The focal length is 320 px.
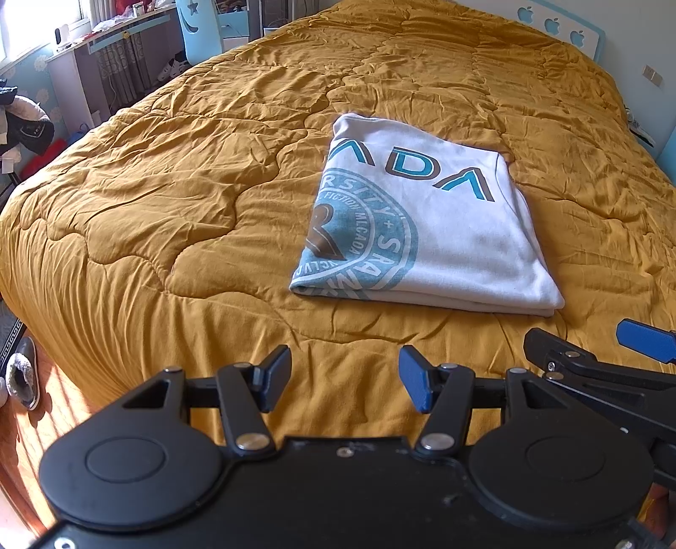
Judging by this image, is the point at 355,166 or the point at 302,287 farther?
the point at 355,166

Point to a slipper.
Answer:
[23, 371]

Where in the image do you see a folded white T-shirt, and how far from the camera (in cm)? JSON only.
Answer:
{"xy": [426, 223], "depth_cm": 29.7}

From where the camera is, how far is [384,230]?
0.924ft

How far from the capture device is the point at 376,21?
1.090 meters

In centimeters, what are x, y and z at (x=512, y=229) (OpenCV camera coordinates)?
(16.7, -4.4, 28.4)

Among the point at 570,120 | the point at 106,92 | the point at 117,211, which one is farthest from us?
the point at 106,92

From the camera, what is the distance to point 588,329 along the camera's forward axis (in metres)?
0.247

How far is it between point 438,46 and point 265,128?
1048 millimetres

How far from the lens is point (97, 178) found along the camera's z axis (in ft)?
1.049

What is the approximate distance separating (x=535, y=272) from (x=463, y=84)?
0.622 metres

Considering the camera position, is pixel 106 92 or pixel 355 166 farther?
pixel 106 92

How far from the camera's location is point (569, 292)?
282 mm

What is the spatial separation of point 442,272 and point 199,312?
198 mm

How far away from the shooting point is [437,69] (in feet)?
2.554

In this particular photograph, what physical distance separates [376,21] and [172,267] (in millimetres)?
1452

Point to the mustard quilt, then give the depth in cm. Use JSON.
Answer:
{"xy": [169, 181], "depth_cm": 33.1}

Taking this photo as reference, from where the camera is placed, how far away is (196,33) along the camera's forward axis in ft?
3.011

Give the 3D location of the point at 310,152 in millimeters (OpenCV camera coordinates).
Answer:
(-50, -169, 415)

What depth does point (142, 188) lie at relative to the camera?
320mm
